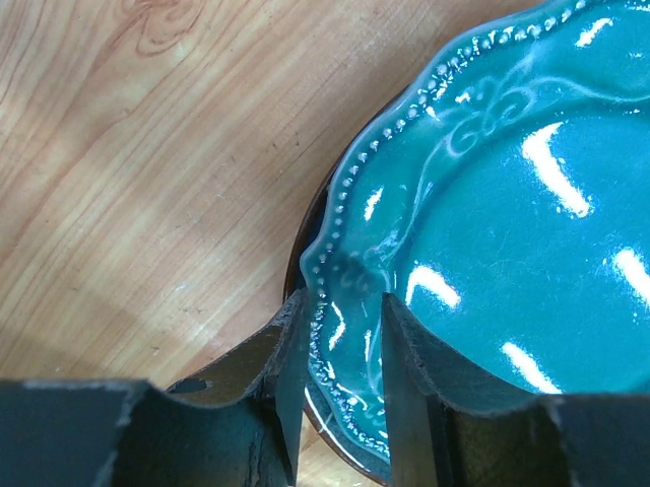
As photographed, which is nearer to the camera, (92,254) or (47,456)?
(47,456)

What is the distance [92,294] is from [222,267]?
0.052m

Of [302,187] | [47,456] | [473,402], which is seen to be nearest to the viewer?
[47,456]

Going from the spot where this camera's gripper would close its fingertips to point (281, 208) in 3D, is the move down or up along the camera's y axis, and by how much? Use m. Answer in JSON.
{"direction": "up", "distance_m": 0.032}

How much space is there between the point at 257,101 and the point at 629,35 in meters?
0.120

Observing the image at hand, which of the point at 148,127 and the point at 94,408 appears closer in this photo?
the point at 94,408

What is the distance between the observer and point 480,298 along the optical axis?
16.6cm

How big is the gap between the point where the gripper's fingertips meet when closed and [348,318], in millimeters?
10

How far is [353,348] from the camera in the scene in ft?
0.528

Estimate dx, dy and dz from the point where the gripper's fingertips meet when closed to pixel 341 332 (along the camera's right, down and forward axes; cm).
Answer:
(-0.2, 1.3, 0.8)

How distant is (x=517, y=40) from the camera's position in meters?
0.126

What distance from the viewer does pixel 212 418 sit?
43mm

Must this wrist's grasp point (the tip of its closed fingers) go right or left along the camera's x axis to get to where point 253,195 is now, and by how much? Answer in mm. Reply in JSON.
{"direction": "left", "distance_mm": 35}

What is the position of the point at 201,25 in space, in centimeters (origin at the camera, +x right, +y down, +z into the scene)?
(-4.0, -7.1, 14.6)

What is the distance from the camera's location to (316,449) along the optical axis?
0.711 ft

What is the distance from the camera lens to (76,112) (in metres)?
0.153

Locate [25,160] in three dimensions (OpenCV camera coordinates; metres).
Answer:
(-0.104, -0.029, 0.158)

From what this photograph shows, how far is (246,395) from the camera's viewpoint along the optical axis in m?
0.061

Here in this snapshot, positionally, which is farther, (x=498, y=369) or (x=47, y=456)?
(x=498, y=369)

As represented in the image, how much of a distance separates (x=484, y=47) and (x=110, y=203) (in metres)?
0.139

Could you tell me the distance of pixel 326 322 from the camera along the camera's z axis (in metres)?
0.154

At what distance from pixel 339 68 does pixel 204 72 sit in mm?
46

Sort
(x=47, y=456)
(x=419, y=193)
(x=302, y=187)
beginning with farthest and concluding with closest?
(x=302, y=187) → (x=419, y=193) → (x=47, y=456)

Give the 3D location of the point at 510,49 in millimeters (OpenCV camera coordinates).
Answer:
(55, -58, 127)

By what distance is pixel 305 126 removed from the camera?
160mm

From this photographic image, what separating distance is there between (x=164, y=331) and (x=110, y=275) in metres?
0.031

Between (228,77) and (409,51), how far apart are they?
64 mm
